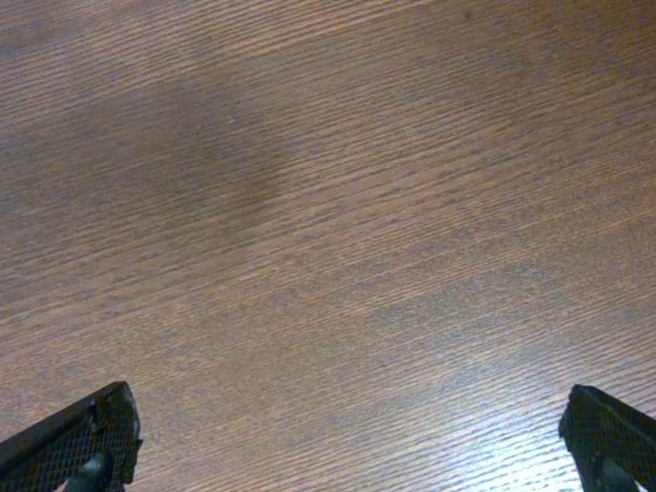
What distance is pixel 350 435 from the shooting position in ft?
0.693

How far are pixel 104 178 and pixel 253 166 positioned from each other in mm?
72

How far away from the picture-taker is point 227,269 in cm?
21.7

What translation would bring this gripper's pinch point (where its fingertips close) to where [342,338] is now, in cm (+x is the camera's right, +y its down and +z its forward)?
(0.3, 1.0, 12.0)

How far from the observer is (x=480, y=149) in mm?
224

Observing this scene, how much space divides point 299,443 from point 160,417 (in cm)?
6.6

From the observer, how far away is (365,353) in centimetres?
21.5

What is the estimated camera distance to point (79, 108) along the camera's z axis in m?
0.223

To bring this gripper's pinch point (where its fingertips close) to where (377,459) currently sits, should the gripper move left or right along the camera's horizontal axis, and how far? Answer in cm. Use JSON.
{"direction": "right", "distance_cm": 2.0}

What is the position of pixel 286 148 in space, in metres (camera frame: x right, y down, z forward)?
(-0.020, -0.049, 0.223)

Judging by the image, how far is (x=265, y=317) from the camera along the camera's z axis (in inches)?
8.48

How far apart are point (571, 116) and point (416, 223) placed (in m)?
0.102

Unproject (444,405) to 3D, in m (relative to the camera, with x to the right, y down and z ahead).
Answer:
(0.057, 0.077, 0.213)

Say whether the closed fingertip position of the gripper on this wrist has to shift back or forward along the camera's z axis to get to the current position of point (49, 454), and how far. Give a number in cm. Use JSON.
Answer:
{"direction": "back", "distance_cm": 2.4}

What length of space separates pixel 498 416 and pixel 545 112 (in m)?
0.157

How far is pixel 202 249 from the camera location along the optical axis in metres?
0.218

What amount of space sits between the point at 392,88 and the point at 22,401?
233mm

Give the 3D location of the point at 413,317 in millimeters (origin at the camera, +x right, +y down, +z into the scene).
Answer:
(42, 35, 216)

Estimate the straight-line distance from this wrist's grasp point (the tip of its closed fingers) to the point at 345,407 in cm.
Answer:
12.5

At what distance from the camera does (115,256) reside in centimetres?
21.7

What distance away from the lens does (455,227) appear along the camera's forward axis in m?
0.220

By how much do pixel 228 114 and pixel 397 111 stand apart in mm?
85
